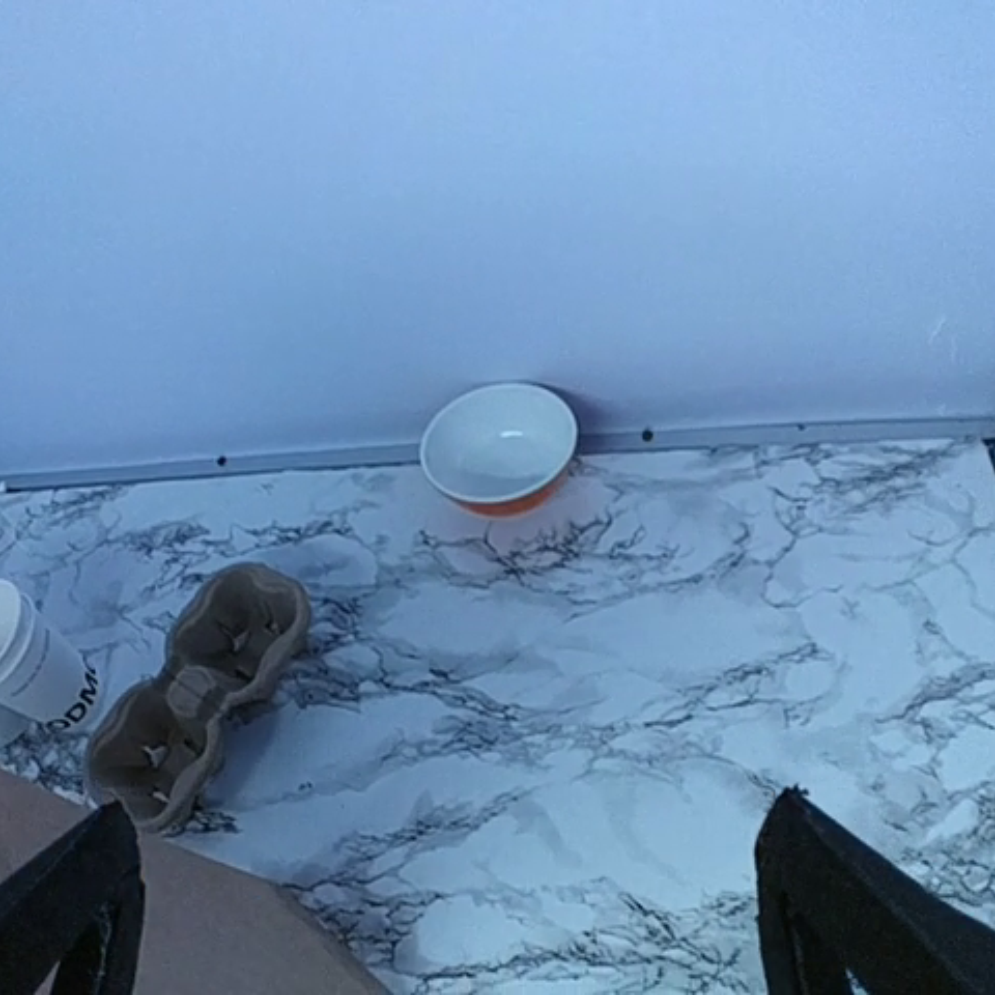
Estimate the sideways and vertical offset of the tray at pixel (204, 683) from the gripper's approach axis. left: 6.5 inches, down: 9.3 inches
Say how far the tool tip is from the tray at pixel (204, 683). 16.4 inches
